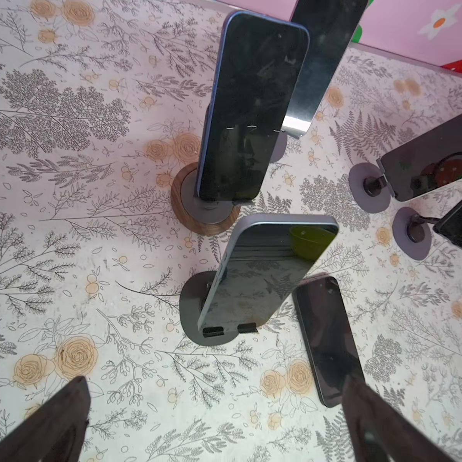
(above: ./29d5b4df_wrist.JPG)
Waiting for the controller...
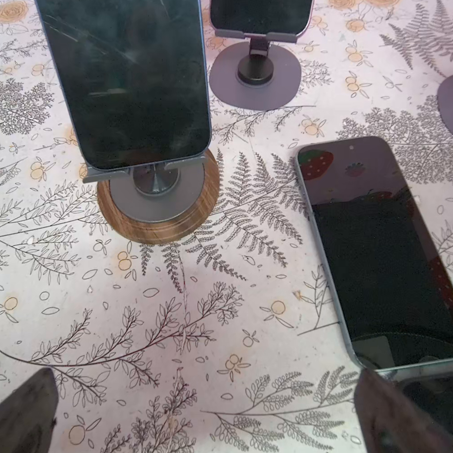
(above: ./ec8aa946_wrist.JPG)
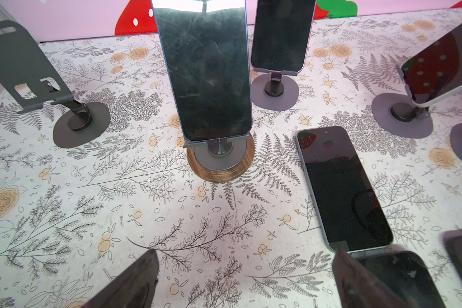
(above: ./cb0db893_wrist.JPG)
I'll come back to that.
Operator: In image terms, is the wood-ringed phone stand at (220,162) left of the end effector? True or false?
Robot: True
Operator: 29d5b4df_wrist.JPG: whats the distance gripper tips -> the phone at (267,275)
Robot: 10.7 cm
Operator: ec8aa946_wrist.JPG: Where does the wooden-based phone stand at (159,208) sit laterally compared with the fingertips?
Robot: 3.2 cm to the left
